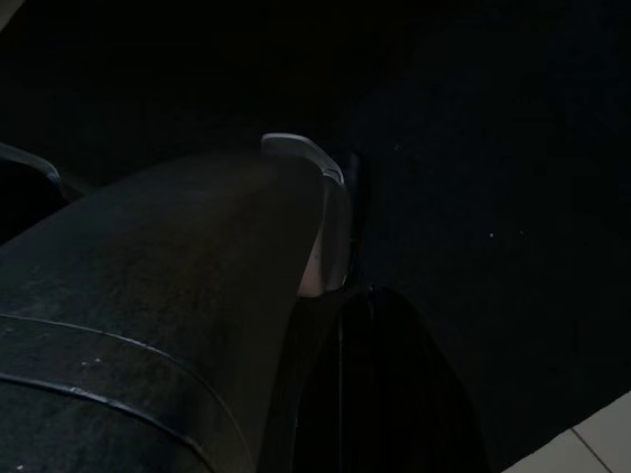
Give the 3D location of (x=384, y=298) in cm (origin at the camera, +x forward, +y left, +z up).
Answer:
(8.8, -1.4, -1.2)

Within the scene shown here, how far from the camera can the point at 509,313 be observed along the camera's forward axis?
0.59m

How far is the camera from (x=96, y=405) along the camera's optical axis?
80 millimetres

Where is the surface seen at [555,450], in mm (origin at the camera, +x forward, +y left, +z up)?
(620, -331, -294)

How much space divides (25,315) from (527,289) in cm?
60.1

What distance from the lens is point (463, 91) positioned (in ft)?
1.85

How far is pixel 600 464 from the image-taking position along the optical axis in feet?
2.00

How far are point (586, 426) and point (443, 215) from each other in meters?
0.35

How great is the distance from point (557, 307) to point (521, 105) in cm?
26.5

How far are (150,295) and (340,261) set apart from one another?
0.777ft

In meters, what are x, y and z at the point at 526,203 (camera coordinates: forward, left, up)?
(0.573, -0.271, 0.043)

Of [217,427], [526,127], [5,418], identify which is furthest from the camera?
[526,127]

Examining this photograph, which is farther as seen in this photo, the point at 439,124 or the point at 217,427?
the point at 439,124

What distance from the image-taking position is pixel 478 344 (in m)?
0.60

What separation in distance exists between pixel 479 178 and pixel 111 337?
55.6 centimetres

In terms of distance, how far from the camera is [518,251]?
58.2 cm

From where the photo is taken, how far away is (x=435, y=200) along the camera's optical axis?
0.59 metres

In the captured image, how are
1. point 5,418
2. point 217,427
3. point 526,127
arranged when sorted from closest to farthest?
1. point 5,418
2. point 217,427
3. point 526,127

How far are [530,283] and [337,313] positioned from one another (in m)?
0.57

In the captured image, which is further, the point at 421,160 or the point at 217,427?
the point at 421,160

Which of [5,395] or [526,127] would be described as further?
[526,127]

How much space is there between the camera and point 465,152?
1.884 ft

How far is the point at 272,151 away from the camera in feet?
0.87
